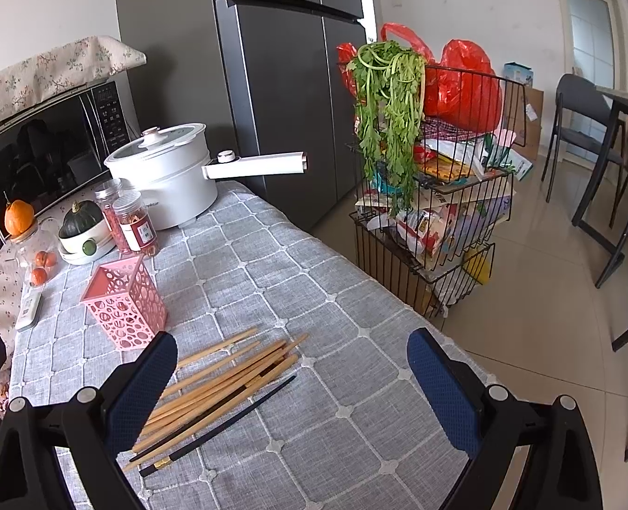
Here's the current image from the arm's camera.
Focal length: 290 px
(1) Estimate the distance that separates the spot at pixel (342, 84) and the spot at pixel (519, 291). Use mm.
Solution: About 945 millimetres apart.
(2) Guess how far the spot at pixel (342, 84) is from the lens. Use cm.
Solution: It's roughly 93.7 centimetres from the lens.
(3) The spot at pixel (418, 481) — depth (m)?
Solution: I'd say 0.172 metres.
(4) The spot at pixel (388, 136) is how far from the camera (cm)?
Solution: Approximately 38.4 centimetres.
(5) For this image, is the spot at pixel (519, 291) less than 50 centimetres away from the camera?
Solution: Nope
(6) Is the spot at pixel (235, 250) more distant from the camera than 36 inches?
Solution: Nope
